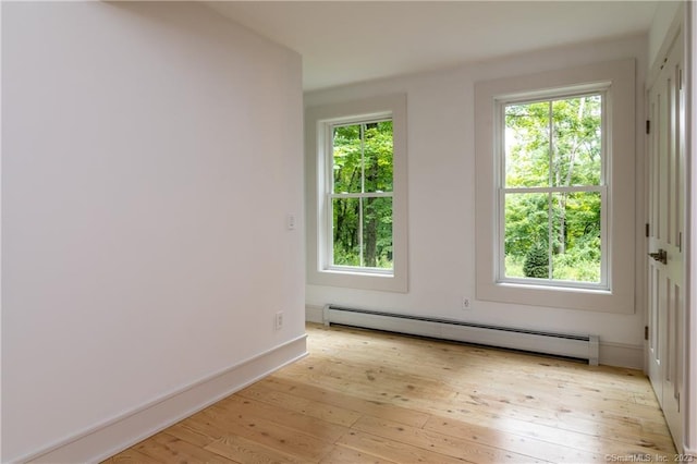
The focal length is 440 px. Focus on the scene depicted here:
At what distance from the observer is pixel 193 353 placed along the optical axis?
2.53 m

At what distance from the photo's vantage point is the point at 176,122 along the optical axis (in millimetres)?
2404

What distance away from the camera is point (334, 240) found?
14.9 feet

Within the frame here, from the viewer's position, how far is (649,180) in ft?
9.64

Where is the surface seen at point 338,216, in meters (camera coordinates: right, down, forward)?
(-0.11, -0.16, 4.50)

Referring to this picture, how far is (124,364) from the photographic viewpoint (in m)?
2.15

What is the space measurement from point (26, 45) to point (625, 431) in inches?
129

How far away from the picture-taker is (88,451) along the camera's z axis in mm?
1995

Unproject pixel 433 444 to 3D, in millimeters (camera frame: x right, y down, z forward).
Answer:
(417, 1039, 2133)

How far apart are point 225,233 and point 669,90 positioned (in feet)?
8.46

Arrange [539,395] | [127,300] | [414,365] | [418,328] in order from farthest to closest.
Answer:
[418,328] → [414,365] → [539,395] → [127,300]

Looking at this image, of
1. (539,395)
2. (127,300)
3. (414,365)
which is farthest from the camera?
(414,365)

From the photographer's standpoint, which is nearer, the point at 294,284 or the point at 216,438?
the point at 216,438

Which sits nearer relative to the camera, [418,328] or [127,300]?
[127,300]

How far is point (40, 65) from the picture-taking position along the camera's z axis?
5.90 feet

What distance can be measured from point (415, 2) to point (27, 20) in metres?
1.91

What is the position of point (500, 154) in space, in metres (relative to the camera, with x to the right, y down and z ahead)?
(1.27, -0.65, 3.65)

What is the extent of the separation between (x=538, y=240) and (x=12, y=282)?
3405 mm

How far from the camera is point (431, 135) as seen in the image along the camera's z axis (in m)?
3.85

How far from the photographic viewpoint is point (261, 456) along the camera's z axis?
2053 mm

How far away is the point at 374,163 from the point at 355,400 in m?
2.34

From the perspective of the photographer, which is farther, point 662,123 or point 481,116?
point 481,116

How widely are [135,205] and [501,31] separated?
255 centimetres
